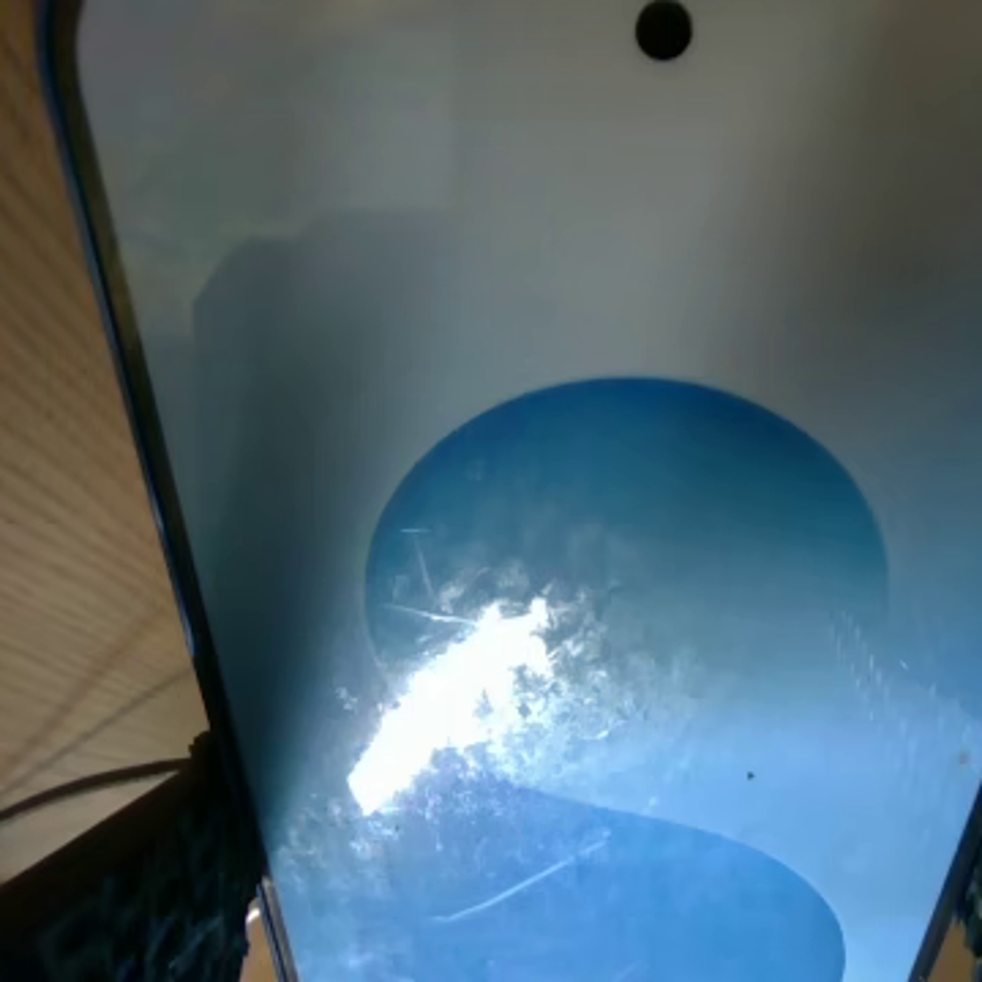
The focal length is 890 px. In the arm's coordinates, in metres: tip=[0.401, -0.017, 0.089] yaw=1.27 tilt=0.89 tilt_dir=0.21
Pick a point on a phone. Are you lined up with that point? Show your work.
Phone: pixel (639, 546)
Spot straight below the gripper: (608, 805)
Gap right in the picture ≈ 0.012 m
Gap up in the picture ≈ 0.029 m
Picture right, in the arm's axes = (cos(yaw), sin(yaw)) = (cos(1.27), sin(1.27)) = (0.296, 0.955)
Picture up, in the arm's axes = (-sin(yaw), cos(yaw)) = (-0.955, 0.296)
Move = gap right × picture right + gap up × picture up = 0.012 × (0.296, 0.955) + 0.029 × (-0.955, 0.296) = (-0.024, 0.020) m
New position = tip + move = (0.401, -0.017) + (-0.024, 0.020) = (0.377, 0.003) m
Length of the move = √((-0.024)² + 0.020²) = 0.031 m
Lined up (within 0.02 m)? 0.031 ≥ 0.02, so no
